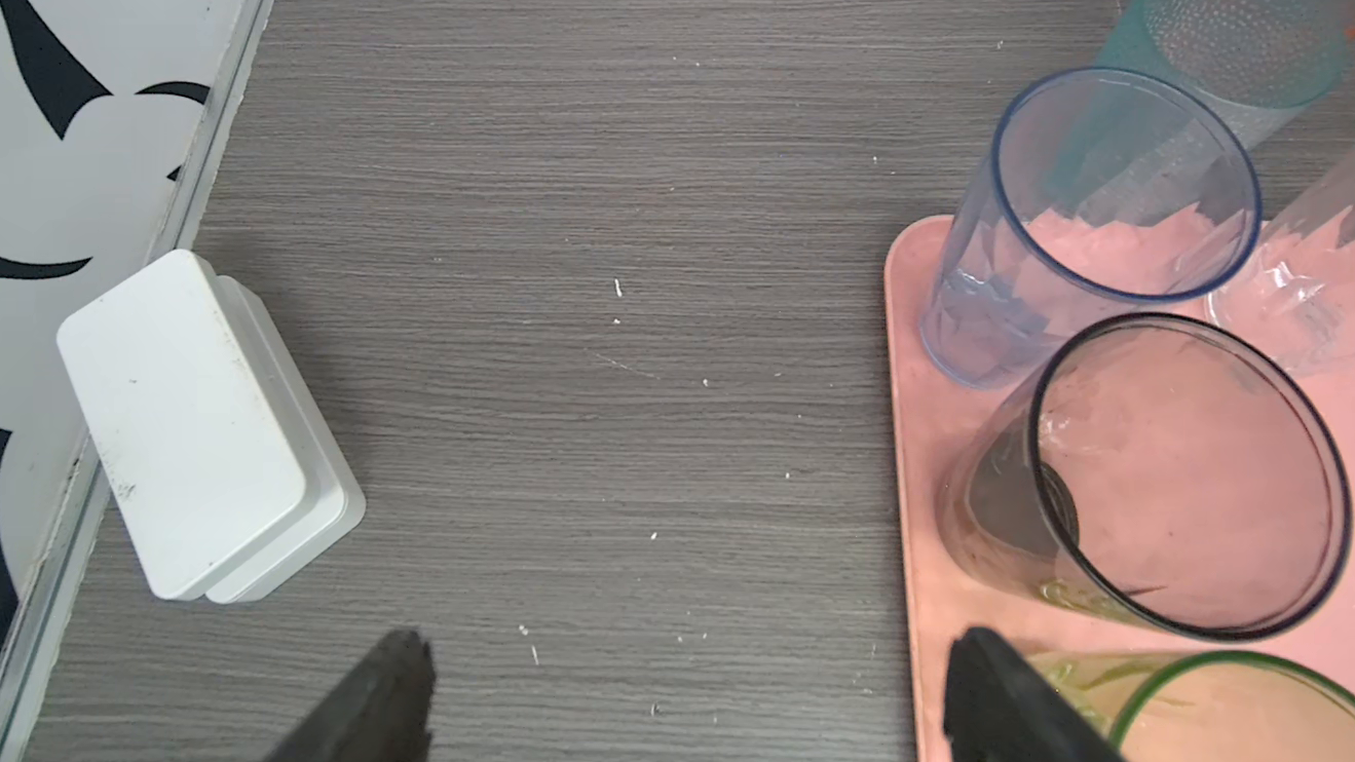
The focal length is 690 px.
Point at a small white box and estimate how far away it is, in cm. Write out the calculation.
Location: (216, 445)
Endpoints: (123, 283), (279, 584)
Size in the image = √((279 − 123)² + (584 − 283)²) = 339 px
Physical size ≈ 14.8 cm
Depth = focal length × physical size ÷ size in the image = 690 × 14.8 ÷ 339 = 30.1 cm
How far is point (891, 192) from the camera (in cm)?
38.7
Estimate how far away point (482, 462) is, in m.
0.339
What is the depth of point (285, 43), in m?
0.446
